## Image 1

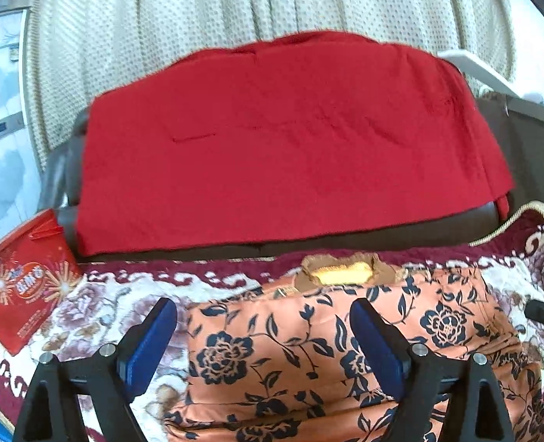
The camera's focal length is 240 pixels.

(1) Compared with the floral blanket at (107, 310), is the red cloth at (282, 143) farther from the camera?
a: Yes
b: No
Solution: a
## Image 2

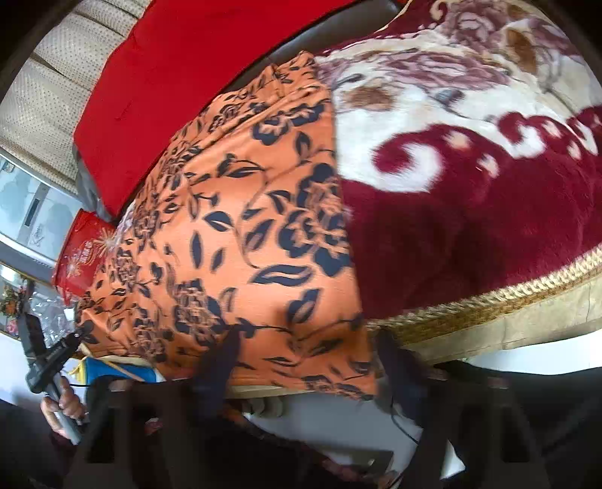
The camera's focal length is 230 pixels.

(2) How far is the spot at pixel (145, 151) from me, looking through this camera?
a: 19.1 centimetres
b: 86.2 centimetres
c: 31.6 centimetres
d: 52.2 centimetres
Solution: d
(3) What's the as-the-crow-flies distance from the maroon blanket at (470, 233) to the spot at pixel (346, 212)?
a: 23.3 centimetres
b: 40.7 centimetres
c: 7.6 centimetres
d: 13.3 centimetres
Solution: c
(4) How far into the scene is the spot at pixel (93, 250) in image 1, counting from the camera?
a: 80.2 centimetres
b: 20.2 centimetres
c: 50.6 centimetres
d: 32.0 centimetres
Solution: c
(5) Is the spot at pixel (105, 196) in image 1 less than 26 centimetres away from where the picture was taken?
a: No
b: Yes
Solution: a
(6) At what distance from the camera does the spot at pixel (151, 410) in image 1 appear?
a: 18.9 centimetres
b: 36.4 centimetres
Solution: a
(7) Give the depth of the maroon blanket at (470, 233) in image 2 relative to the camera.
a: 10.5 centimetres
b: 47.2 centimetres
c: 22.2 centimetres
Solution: a
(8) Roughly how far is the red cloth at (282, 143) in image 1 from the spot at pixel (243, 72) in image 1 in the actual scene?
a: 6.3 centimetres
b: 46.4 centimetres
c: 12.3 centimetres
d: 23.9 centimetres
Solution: d
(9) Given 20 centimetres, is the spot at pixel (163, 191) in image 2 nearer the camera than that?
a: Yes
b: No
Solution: b
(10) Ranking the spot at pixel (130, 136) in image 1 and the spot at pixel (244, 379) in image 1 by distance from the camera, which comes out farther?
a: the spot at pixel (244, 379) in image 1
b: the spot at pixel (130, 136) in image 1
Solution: b
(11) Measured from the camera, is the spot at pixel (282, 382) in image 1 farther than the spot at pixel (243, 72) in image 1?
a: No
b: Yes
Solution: a
